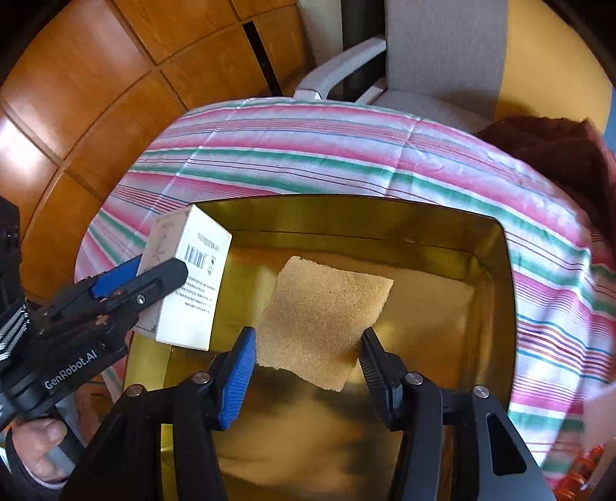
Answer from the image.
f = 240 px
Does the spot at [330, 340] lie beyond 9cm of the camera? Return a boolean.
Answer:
true
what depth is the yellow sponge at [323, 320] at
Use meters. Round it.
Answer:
approx. 0.12m
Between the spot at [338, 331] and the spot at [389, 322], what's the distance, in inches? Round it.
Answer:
approx. 3in
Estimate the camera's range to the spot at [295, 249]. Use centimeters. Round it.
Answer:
approx. 22cm
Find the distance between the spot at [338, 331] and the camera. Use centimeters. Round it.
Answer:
approx. 12cm
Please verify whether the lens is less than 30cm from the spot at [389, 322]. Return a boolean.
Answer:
true
